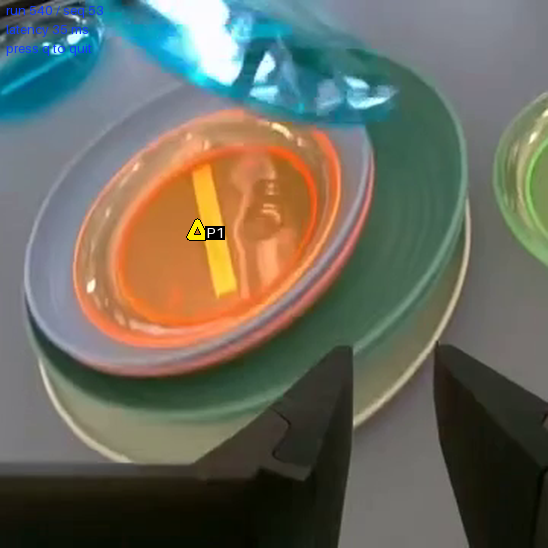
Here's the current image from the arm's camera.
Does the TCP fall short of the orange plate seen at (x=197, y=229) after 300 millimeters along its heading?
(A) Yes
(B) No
(B)
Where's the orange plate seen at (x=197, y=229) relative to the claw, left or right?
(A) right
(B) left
(B)
